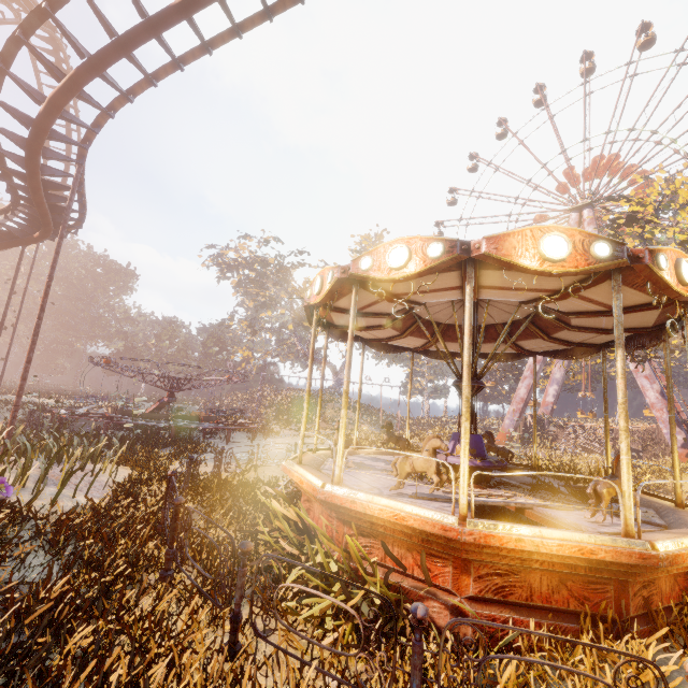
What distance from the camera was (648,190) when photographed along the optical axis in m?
21.9

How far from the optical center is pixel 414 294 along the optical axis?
20.4 feet

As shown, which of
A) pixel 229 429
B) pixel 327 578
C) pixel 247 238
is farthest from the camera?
pixel 247 238

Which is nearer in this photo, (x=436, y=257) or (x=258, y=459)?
(x=436, y=257)

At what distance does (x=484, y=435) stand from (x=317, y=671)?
837 centimetres

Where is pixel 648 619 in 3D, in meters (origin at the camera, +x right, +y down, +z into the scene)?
(3.74, 3.39, 4.23)

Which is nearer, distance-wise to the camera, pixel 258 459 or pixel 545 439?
pixel 258 459

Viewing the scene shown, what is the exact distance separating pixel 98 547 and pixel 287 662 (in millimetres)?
4215

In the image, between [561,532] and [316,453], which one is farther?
[316,453]

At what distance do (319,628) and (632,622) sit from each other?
378 cm

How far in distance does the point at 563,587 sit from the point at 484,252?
13.8 feet

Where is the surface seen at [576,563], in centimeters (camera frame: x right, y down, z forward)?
(264, 249, 390)

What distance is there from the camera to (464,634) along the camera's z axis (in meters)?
4.12

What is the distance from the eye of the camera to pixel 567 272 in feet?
14.5

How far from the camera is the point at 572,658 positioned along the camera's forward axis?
149 inches

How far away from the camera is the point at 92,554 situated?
18.6ft

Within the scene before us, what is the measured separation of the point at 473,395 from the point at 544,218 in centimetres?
4654

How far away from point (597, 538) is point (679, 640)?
6.30 feet

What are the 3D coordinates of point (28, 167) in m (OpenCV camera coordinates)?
(-9.42, -5.28, 10.27)

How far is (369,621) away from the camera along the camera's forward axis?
15.1ft

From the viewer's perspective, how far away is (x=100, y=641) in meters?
3.47

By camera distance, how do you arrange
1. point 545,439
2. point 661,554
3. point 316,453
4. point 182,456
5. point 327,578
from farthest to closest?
1. point 545,439
2. point 182,456
3. point 316,453
4. point 327,578
5. point 661,554

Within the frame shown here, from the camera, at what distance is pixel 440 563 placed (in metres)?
4.37
